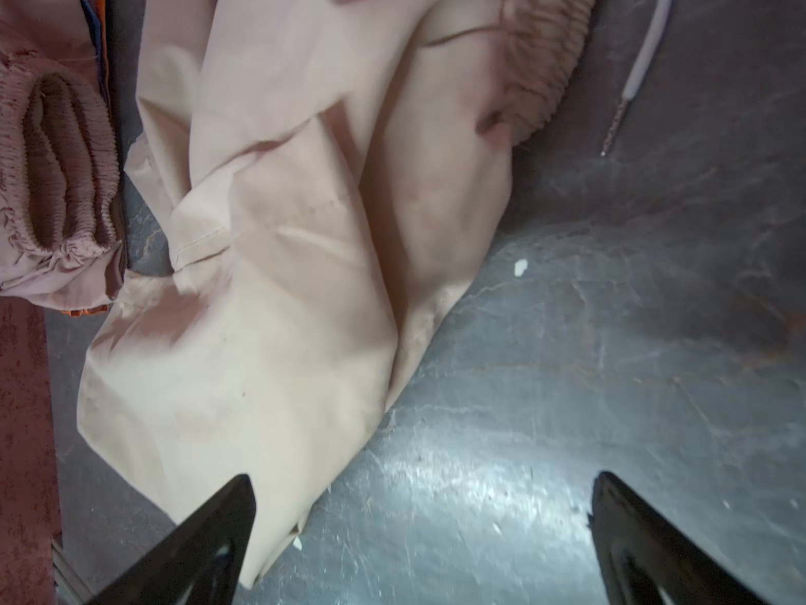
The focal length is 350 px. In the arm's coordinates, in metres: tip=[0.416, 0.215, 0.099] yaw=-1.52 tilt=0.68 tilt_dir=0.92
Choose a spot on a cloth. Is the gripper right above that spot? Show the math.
Cloth: at (24, 161)
Where the gripper would land: (506, 404)
Gap right in the picture ≈ -0.367 m
Gap up in the picture ≈ 0.146 m
Picture right, in the arm's axes = (cos(yaw), sin(yaw)) = (cos(-1.52), sin(-1.52)) = (0.051, -0.999)
Picture up, in the arm's axes = (-sin(yaw), cos(yaw)) = (0.999, 0.051)
Move = gap right × picture right + gap up × picture up = -0.367 × (0.051, -0.999) + 0.146 × (0.999, 0.051) = (0.127, 0.374) m
Target = tip + move = (0.416, 0.215) + (0.127, 0.374) = (0.543, 0.589) m
Distance to move = √(0.127² + 0.374²) = 0.395 m
Lined up (within 0.02 m)? 0.395 ≥ 0.02, so no
